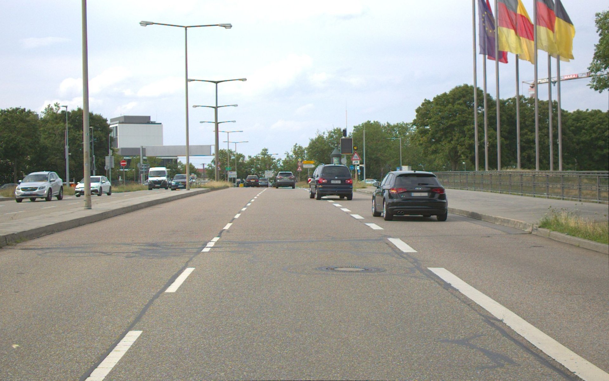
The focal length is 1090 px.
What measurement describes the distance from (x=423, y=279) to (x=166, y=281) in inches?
135

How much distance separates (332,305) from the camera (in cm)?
1190

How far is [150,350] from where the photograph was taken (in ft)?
29.4

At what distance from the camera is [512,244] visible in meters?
21.1

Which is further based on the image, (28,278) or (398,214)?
(398,214)

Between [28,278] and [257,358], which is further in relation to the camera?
[28,278]

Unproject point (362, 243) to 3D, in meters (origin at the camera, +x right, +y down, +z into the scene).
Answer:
(1.16, 1.07, 20.79)

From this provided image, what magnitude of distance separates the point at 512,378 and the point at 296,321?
10.3ft

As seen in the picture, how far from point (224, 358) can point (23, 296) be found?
15.0 feet

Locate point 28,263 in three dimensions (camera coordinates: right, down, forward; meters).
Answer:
(-4.09, 1.13, 16.23)

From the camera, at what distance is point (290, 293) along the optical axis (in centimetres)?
1290

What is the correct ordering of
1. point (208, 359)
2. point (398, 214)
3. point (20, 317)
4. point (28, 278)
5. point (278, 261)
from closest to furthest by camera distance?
1. point (208, 359)
2. point (20, 317)
3. point (28, 278)
4. point (278, 261)
5. point (398, 214)

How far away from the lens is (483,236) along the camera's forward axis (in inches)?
896

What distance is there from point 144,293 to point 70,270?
2.89 meters

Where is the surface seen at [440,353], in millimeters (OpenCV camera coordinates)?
(1143, 1365, 8978)

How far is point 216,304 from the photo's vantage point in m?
11.8

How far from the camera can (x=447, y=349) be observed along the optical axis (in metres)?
9.17

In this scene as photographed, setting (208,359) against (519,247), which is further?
(519,247)

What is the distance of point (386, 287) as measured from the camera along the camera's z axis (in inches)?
534

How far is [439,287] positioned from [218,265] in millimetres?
3879

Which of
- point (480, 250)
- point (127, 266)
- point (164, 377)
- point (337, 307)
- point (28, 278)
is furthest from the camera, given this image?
point (480, 250)

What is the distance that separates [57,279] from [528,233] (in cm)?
1265

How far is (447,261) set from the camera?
17.3 meters
